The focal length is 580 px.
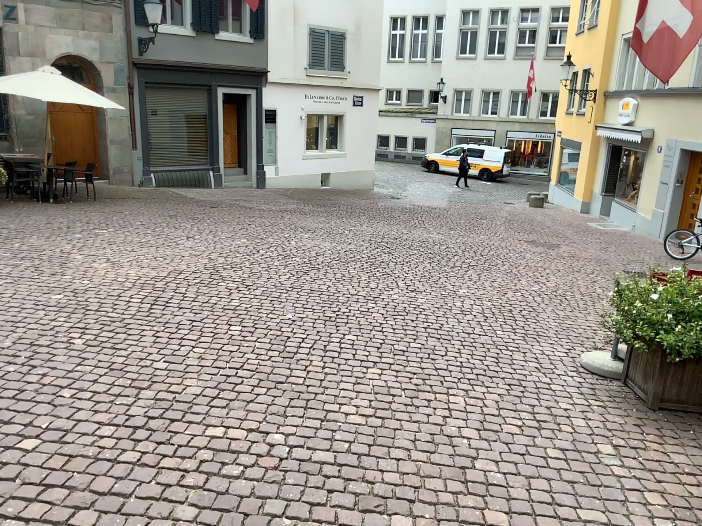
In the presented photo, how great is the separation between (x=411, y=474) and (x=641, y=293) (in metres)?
2.25

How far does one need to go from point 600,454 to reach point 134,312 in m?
3.57

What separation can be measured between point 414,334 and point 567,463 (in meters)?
2.05

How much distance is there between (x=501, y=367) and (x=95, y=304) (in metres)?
3.34

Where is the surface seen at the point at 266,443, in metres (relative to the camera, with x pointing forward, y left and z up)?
(2.89, 0.39, -0.89)

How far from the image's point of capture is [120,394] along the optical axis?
10.8ft

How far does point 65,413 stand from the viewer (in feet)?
9.89

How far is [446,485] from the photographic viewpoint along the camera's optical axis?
2672 mm

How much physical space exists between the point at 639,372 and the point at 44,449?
12.1 ft

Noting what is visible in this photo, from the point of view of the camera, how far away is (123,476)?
2.51 meters

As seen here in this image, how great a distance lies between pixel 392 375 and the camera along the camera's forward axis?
3959mm

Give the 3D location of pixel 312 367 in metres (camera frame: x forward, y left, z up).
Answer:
(3.97, 0.22, -0.70)

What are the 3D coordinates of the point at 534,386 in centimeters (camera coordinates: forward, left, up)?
(400, -129, -84)

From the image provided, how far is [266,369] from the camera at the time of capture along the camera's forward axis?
151 inches

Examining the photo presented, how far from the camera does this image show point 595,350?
482 cm

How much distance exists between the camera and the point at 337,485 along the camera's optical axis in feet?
8.50

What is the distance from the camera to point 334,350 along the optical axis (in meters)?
4.33
